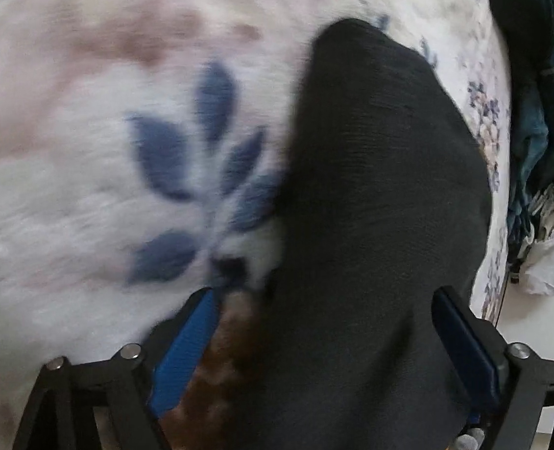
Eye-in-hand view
is there a dark cloth here

Yep

Given point (x=148, y=28) and point (x=252, y=118), return the one farther from the camera.

Probably point (x=252, y=118).

What depth does the camera see the blanket seen at (x=125, y=43) at?

The depth is 62 millimetres.

